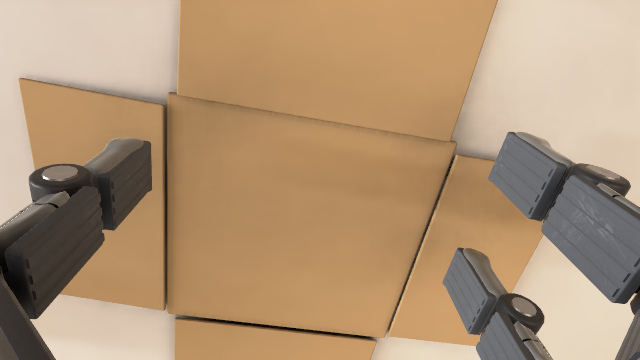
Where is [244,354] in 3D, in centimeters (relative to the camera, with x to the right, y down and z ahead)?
(-4.6, 10.6, 22.5)

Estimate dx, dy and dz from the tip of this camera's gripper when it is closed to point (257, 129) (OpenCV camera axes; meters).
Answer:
(-0.027, -0.026, 0.016)

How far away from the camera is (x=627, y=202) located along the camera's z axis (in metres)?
0.091

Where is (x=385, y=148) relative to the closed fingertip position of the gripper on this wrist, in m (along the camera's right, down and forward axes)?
(0.030, -0.018, 0.021)

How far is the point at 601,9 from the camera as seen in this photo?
0.147m

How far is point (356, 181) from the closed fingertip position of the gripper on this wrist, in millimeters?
34

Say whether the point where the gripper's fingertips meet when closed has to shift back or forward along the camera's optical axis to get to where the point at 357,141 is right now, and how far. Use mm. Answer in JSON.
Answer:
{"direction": "forward", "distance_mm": 19}

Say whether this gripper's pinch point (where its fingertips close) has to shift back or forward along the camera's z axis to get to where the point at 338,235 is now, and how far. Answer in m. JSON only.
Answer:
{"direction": "forward", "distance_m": 0.042}

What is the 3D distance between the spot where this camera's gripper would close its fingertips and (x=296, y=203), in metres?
0.036

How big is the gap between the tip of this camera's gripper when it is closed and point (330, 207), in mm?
36

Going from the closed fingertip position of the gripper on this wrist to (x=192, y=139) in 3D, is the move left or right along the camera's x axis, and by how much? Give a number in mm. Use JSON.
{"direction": "left", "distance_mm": 56}

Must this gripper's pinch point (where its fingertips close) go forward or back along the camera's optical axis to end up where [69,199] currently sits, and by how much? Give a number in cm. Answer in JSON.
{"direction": "back", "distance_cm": 5.1}

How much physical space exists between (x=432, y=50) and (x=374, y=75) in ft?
0.082

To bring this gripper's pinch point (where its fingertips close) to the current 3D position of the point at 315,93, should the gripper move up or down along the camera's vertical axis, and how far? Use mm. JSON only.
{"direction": "up", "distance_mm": 40}

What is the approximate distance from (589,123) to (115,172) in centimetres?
19.5

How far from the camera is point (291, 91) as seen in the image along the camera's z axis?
0.503ft

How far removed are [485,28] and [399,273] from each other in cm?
12.6

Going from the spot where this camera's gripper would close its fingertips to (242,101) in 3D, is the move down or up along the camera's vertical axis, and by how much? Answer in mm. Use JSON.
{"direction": "up", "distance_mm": 37}

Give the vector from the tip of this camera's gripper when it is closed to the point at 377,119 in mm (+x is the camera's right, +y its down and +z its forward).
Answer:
(25, -30, 12)

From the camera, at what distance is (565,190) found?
106mm
